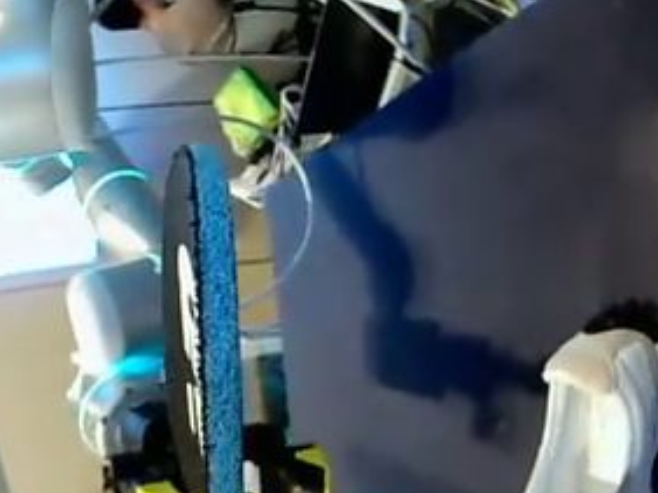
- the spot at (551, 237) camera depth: 16.8 inches
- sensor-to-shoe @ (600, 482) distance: 11.7 inches
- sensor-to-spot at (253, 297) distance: 94.7 inches
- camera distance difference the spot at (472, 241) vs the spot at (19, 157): 7.2 inches
